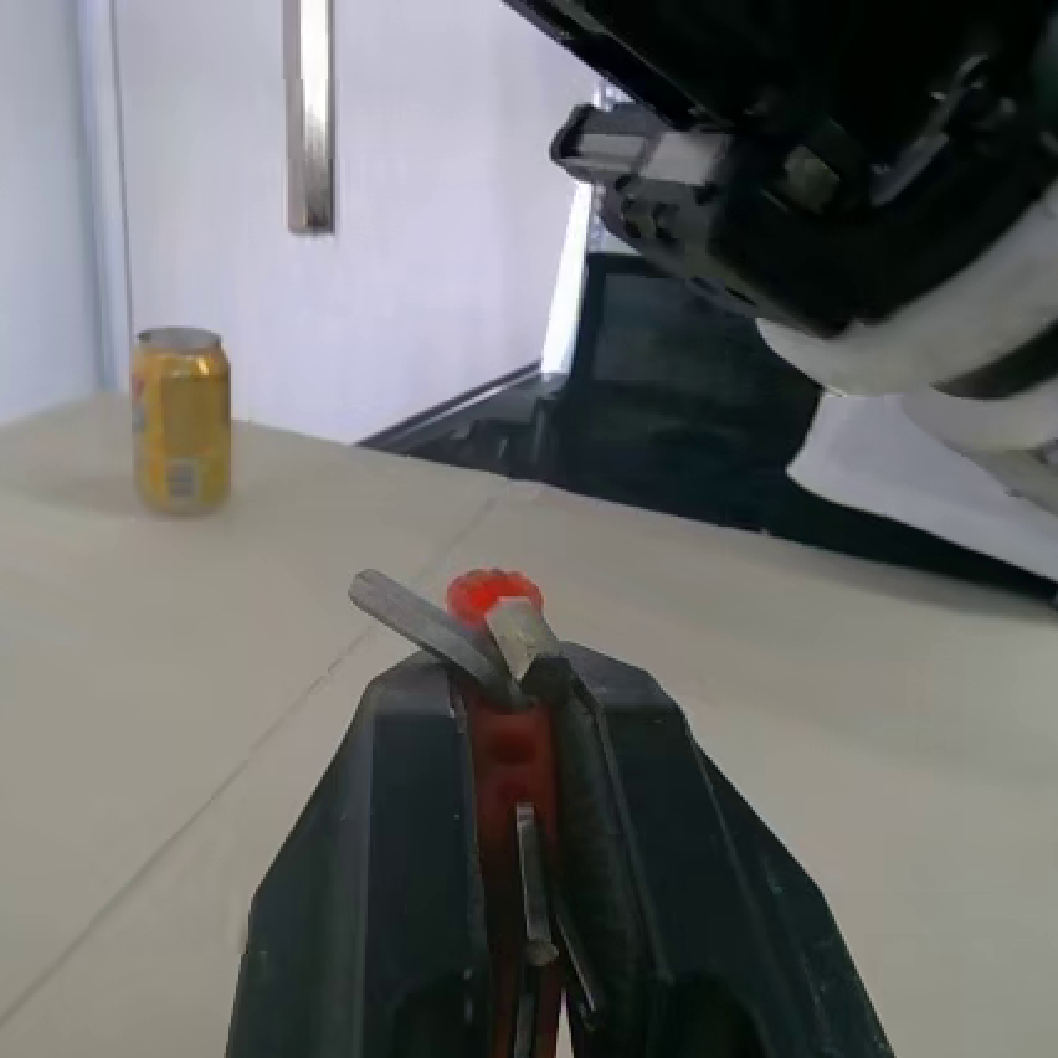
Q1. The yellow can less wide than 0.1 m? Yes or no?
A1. Yes

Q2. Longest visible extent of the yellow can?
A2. 0.120 m

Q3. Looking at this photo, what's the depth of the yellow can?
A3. 0.618 m

